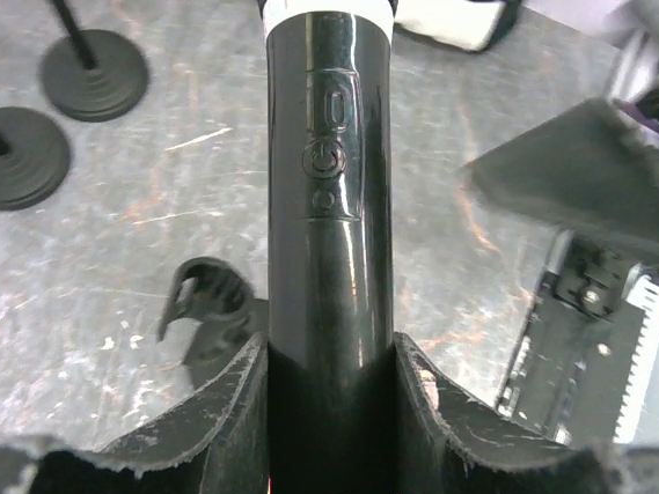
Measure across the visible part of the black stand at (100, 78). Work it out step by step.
Physical span ≈ 10.9 cm
Opposite edges: (50, 48), (138, 102)
Span in pixels = √((138 − 50)² + (102 − 48)²) = 103 px
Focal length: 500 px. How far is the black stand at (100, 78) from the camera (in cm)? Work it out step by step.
Distance from the camera = focal length × physical span / span in pixels = 500 × 10.9 / 103 = 52.9 cm
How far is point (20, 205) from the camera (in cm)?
48.1
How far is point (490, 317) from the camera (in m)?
0.503
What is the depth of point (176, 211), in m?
0.503
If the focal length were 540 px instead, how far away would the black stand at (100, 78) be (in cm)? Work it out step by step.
Distance from the camera = focal length × physical span / span in pixels = 540 × 10.9 / 103 = 57.1 cm
